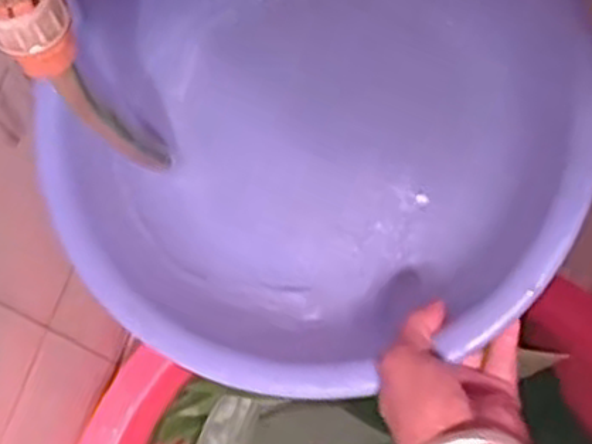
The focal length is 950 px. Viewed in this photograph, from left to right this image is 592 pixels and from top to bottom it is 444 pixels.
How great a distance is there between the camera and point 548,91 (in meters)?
0.578

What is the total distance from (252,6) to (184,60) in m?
0.062

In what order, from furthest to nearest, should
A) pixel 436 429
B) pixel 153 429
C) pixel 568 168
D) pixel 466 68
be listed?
pixel 153 429 > pixel 466 68 > pixel 568 168 > pixel 436 429

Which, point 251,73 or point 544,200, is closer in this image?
point 544,200

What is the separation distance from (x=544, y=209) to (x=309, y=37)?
21.2 centimetres

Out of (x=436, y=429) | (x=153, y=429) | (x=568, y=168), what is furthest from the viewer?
(x=153, y=429)

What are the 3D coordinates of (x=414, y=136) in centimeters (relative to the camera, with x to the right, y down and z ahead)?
(8.2, -6.0, 66.3)

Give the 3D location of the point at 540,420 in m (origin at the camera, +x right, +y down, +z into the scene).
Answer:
(0.266, 0.214, 1.073)

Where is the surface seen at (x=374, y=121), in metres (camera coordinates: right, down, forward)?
(0.056, -0.072, 0.672)

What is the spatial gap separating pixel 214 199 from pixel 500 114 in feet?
0.678

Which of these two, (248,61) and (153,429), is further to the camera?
(153,429)

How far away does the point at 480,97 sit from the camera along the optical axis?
2.123ft

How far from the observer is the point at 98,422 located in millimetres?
1021

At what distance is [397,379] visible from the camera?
1.710 ft

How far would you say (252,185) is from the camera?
0.677 metres

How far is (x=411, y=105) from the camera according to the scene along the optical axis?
2.177ft

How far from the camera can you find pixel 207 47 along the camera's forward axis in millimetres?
667

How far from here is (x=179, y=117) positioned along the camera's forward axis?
26.37 inches

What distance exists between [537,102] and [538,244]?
9.2 centimetres

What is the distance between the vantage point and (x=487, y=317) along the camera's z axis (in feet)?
1.821

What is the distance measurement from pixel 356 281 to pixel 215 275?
96mm

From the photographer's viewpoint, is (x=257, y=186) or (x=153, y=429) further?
(x=153, y=429)

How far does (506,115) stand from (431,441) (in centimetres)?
24.5
